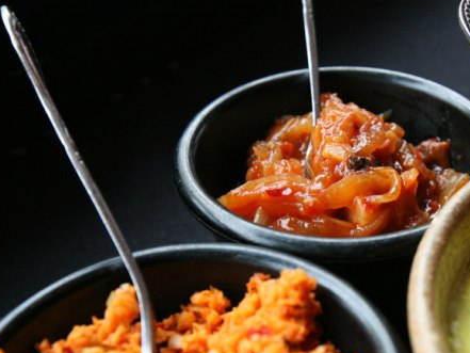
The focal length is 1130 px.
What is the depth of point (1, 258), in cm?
40.6
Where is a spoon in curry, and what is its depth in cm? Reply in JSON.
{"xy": [97, 201], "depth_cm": 28.6}
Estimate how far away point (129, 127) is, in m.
0.488
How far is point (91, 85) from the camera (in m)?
0.497
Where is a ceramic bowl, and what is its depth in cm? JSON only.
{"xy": [291, 96], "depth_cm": 38.9}
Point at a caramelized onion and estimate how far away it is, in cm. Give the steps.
Position in the image: (344, 175)
Endpoints: (219, 198), (468, 175)
Size in pixels = √((468 - 219)² + (198 - 175)²) = 250 px
Real size ≈ 7.6 cm
Depth = focal length × real size / size in pixels = 1130 × 7.6 / 250 = 34.4 cm
